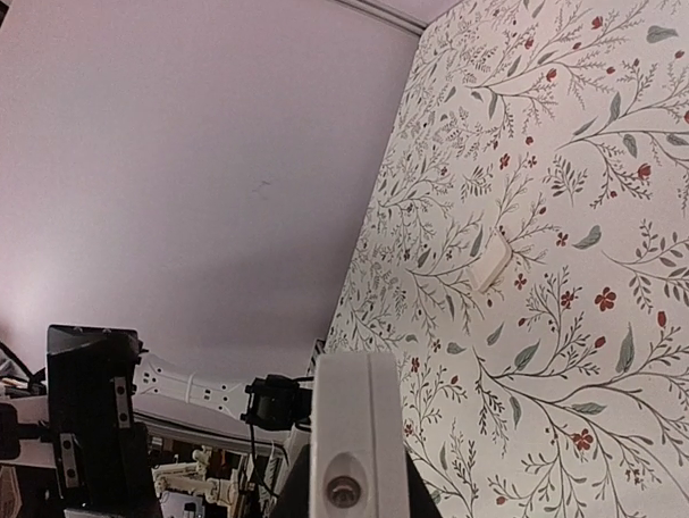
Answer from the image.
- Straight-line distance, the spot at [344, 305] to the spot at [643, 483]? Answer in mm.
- 607 millimeters
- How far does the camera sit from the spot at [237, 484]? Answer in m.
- 1.258 meters
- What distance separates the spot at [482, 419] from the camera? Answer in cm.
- 30.4 centimeters
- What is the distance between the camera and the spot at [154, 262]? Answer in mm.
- 720 millimeters
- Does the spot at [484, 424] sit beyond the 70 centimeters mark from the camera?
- no
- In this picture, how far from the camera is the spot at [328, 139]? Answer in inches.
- 30.1 inches
